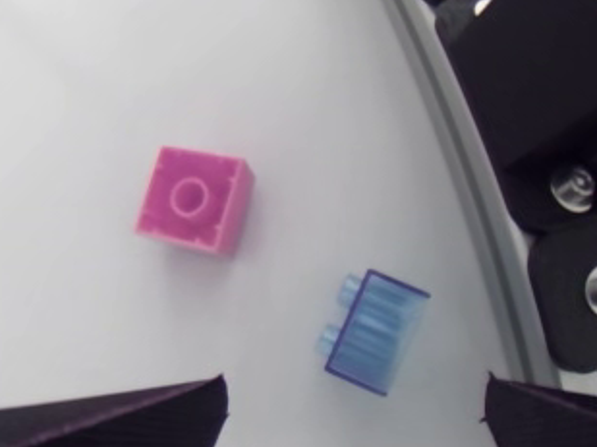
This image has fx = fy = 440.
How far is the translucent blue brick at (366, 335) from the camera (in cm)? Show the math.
Real size ≈ 3.1 cm
Endpoints: (347, 379), (392, 278)
Apparent size = √((392 − 347)² + (379 − 278)²) = 111 px
Depth = focal length × real size ÷ apparent size = 440 × 3.1 ÷ 111 = 12.3 cm
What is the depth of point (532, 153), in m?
0.102
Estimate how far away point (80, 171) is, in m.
0.158
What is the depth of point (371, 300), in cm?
12.1
